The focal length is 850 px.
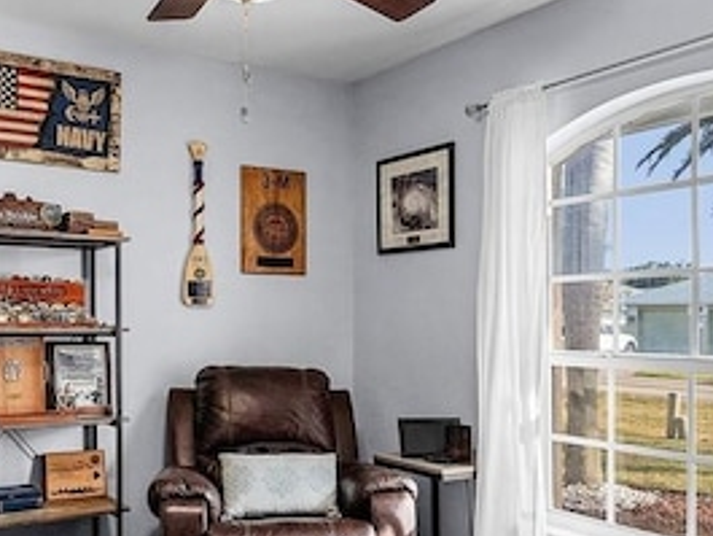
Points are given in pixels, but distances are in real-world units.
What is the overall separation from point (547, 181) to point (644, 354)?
0.78m

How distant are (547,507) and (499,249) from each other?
3.48 ft

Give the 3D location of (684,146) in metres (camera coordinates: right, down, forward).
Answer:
(1.18, -0.43, 3.14)

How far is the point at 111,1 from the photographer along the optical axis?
349 centimetres

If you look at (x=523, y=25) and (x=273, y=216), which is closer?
(x=523, y=25)

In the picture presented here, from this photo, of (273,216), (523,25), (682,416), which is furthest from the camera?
(273,216)

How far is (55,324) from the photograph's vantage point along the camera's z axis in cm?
349

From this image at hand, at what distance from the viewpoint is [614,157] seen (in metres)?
3.39

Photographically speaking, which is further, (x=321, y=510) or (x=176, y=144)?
(x=176, y=144)

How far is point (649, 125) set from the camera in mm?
3271

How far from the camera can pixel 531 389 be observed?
133 inches

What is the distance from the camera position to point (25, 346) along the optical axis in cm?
357

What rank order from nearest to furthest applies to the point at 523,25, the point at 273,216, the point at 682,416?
1. the point at 682,416
2. the point at 523,25
3. the point at 273,216

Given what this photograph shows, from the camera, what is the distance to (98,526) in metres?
3.73

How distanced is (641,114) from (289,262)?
1895mm

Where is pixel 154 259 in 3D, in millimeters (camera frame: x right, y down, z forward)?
(-961, -34, 4032)

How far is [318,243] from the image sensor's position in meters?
4.51

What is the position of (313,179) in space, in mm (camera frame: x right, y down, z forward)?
(-231, -461, 4506)

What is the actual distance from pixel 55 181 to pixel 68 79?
1.51 feet

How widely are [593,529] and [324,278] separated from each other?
191 centimetres

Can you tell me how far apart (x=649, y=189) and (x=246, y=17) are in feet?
5.68

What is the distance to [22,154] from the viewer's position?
12.1 feet

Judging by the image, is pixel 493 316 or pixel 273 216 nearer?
pixel 493 316
